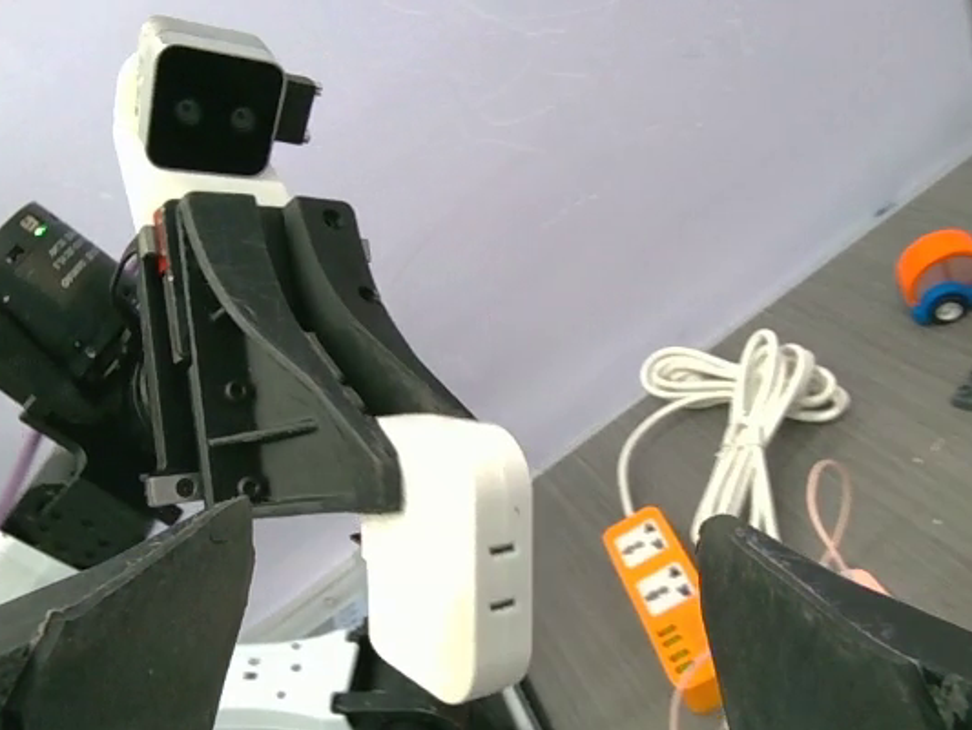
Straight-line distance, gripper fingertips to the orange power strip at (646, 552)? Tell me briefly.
45.0 centimetres.
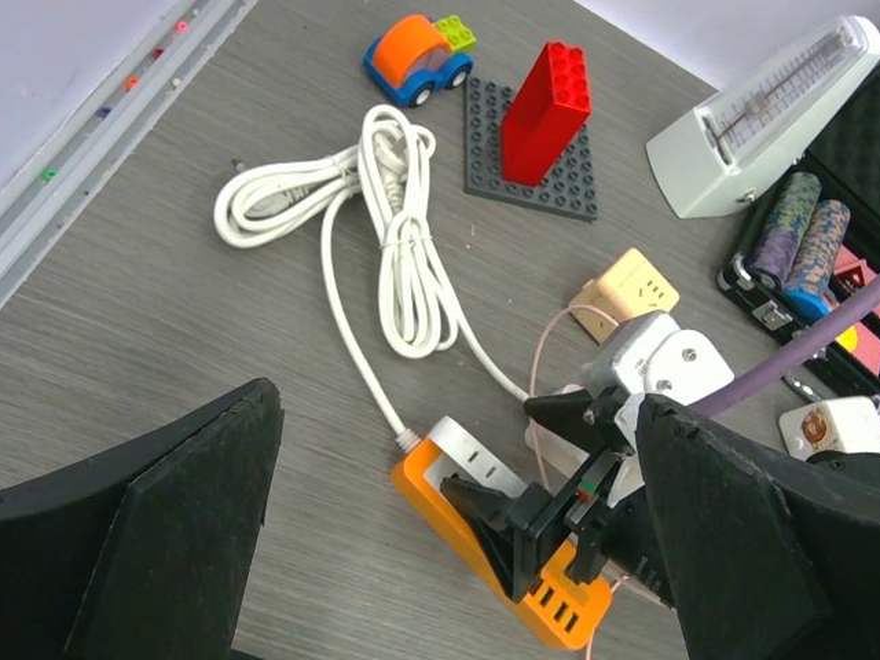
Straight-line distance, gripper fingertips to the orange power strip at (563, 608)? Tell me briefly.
26.8 centimetres.
